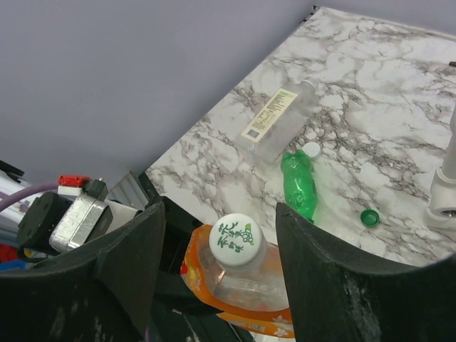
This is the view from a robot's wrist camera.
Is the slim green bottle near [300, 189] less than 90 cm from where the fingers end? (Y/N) Y
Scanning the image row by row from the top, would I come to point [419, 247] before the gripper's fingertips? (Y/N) N
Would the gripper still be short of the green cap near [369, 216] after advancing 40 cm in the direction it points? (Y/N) N
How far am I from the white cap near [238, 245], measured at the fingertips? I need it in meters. 0.022 m
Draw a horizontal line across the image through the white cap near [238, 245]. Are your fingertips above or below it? Above
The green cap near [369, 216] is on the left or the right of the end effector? Right
